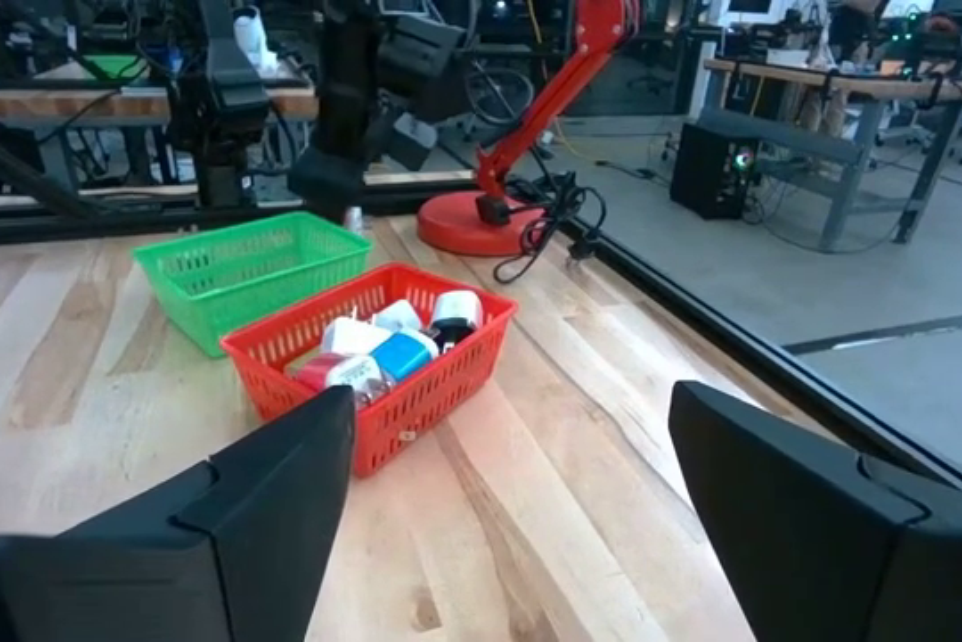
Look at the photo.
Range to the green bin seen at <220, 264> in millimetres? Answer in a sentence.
Seen from the camera, the green bin seen at <220, 264> lies at a depth of 481 millimeters.
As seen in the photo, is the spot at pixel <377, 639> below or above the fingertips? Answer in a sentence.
The spot at pixel <377, 639> appears below the fingertips in the photo.
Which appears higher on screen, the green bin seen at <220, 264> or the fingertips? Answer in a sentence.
The green bin seen at <220, 264> is higher in the image.
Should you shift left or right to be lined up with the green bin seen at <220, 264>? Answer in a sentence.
Measured against the claw, the green bin seen at <220, 264> lies left.
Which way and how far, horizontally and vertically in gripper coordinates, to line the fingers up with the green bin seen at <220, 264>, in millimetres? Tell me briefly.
You'd move 224 millimeters left and 70 millimeters down.
